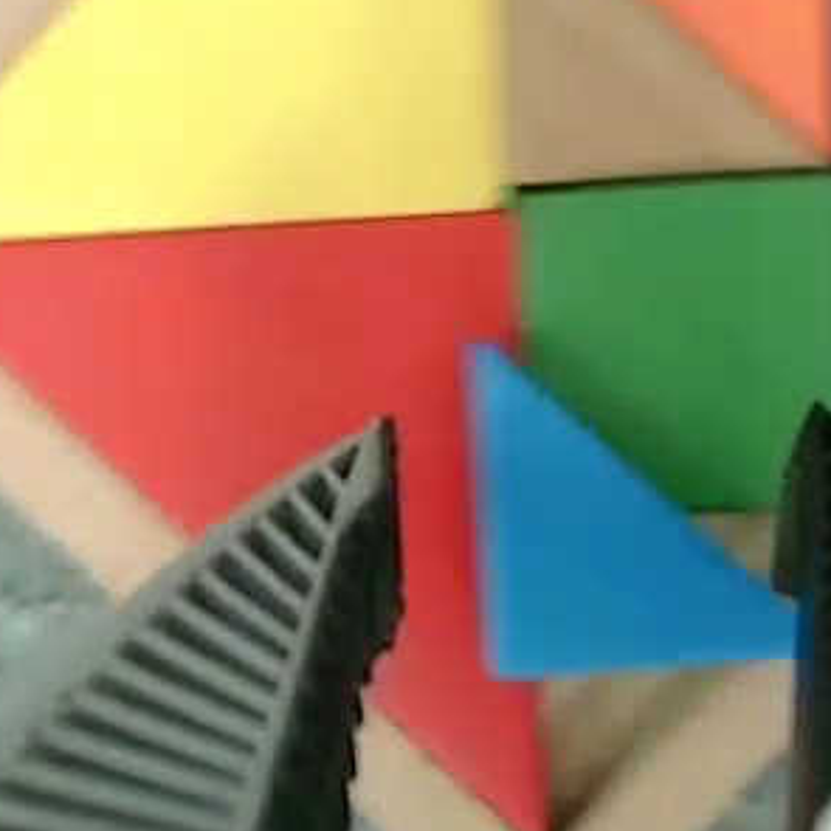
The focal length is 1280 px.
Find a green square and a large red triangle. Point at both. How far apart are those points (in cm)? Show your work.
Green square: at (685, 314), depth ≈ 13.1 cm
Large red triangle: at (238, 367), depth ≈ 13.1 cm
Difference across the image ≈ 4.6 cm
Depth difference = 13.1 - 13.1 = 0.0 cm
Straight-line distance = sqrt(difference across the image^2 + depth difference^2) = sqrt(4.6^2 + 0.0^2) = 4.6 cm
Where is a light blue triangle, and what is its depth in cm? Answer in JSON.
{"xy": [601, 556], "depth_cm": 12.9}
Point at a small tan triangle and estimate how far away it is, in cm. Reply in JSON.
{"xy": [601, 77], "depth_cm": 13.1}
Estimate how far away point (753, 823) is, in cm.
14.1
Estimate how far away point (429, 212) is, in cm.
13.0
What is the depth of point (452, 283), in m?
0.130
